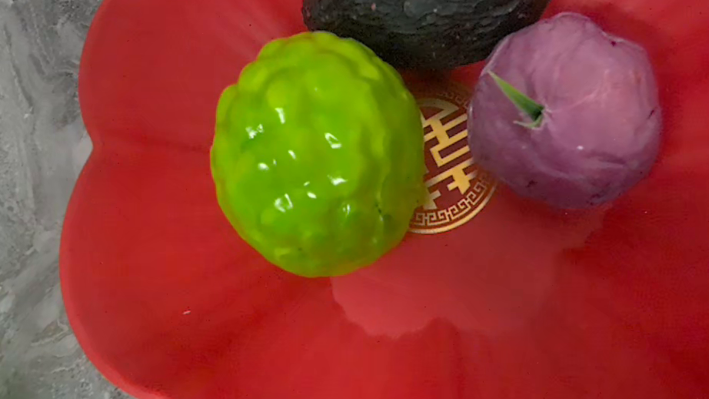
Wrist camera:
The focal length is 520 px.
1. After rotating the image a quarter turn to the left, would the bumpy lime-green fruit at pixel (318, 135) sit above or below the gold emblem? Answer in JSON.
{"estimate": "below"}
2. If the photo were cut vertically halfway between the gold emblem and the bumpy lime-green fruit at pixel (318, 135), would the gold emblem be on the right or left piece? Answer in JSON.
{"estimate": "right"}
3. Sweeping upward from the bottom border of the picture, would the gold emblem be reached before the small purple fruit at pixel (564, 105)? Answer in JSON.
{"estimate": "yes"}
4. Rotate this image 180 degrees: would the small purple fruit at pixel (564, 105) then appear higher than the gold emblem? Answer in JSON.
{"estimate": "no"}
